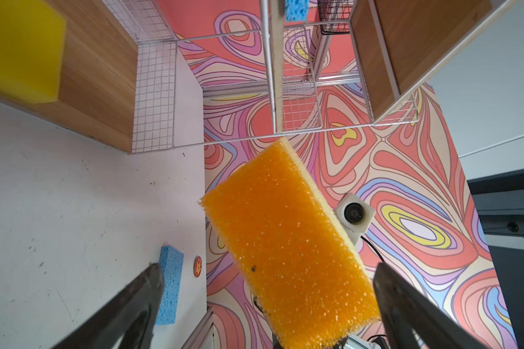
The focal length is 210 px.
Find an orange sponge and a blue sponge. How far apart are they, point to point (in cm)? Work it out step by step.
Orange sponge: pixel (269, 211), depth ≈ 13.5 cm
Blue sponge: pixel (171, 258), depth ≈ 42.9 cm
Offset in the image plane ≈ 25.2 cm
Depth offset = 42.9 − 13.5 = 29.4 cm
Total distance = √(offset in the image plane² + depth offset²) = √(25.2² + 29.4²) = 38.7 cm
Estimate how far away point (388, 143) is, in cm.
81.3
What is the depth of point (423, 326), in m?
0.066
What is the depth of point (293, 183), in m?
0.134
